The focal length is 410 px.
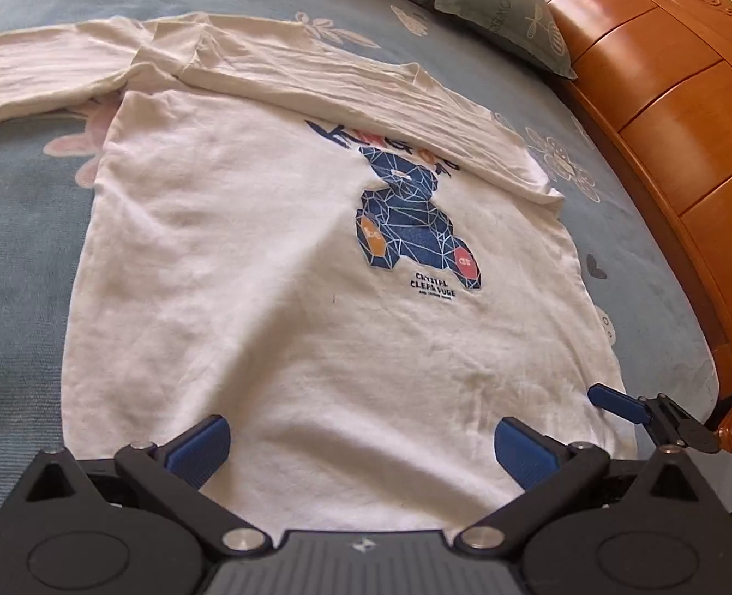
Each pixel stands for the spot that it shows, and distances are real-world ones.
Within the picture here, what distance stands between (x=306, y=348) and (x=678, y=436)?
0.893ft

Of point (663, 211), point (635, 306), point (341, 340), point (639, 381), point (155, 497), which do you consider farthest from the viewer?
point (663, 211)

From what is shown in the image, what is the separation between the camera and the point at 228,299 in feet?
0.574

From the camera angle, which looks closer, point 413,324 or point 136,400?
point 136,400

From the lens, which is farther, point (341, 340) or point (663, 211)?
point (663, 211)

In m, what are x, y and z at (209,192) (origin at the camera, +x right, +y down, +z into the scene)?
(-0.085, -0.058, 0.204)

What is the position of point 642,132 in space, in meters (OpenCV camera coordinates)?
(0.639, -0.395, 0.726)

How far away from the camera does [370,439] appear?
0.177 meters

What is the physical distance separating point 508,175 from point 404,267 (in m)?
0.230

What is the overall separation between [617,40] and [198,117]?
43.07 inches

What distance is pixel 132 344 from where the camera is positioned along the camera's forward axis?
144 millimetres

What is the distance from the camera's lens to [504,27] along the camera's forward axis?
753 millimetres

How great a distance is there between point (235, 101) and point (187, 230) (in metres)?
0.128

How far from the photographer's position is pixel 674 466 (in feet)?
0.221

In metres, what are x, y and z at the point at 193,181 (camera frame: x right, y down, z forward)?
(-0.094, -0.065, 0.203)

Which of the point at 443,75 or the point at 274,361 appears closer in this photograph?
the point at 274,361

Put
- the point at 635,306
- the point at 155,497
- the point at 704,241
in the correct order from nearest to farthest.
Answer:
the point at 155,497 → the point at 635,306 → the point at 704,241

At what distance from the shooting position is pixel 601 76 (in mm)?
808

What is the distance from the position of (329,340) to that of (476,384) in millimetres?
93

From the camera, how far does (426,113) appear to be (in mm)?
373

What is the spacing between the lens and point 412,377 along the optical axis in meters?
0.206

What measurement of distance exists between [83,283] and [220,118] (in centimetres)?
15.1

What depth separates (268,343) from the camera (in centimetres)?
17.1
